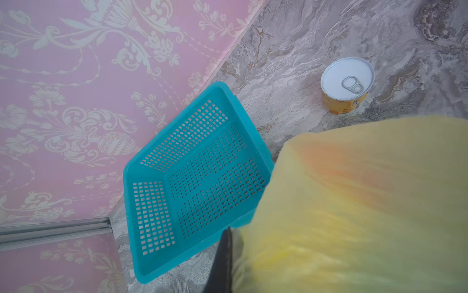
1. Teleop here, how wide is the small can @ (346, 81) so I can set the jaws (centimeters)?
My estimate is 8 centimeters.
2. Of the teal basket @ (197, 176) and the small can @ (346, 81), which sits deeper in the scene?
Probably the teal basket.
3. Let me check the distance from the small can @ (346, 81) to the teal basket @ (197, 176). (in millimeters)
Estimated: 378 millimeters.
